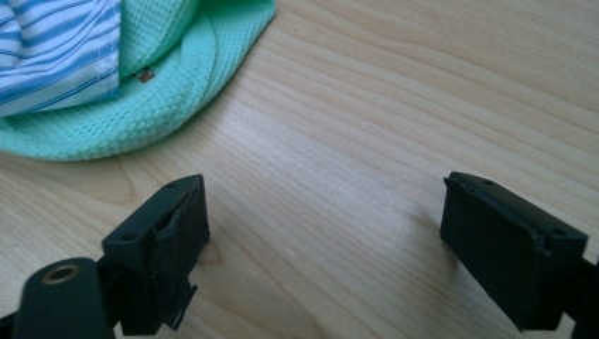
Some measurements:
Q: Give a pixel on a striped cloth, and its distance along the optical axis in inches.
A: (57,58), 4.6 in
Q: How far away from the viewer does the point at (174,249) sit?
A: ~2.5 in
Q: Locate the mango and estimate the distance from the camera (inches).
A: no mango in this image
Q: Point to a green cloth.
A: (161,99)
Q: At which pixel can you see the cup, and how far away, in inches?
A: not in view
